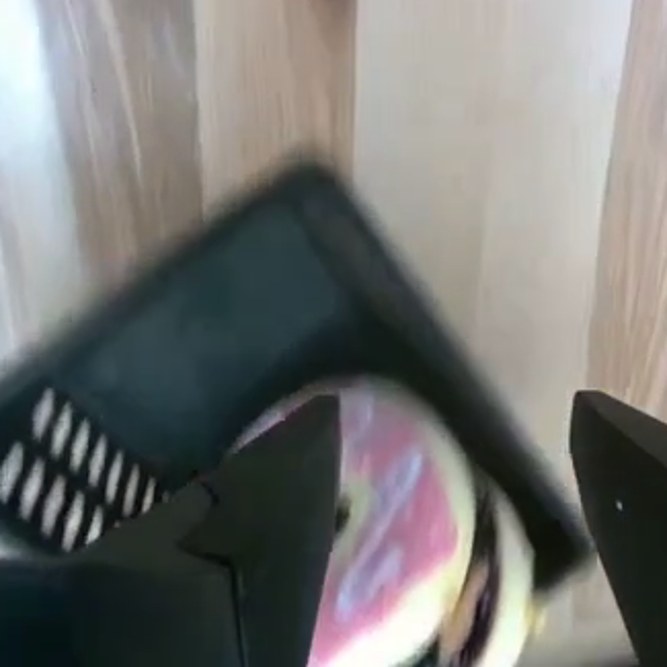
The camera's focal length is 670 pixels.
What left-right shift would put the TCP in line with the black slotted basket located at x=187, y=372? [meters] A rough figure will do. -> left 0.08 meters
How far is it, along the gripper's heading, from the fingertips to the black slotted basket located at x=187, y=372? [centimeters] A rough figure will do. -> 9 centimeters
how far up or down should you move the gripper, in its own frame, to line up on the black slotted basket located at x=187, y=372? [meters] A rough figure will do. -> down 0.03 meters
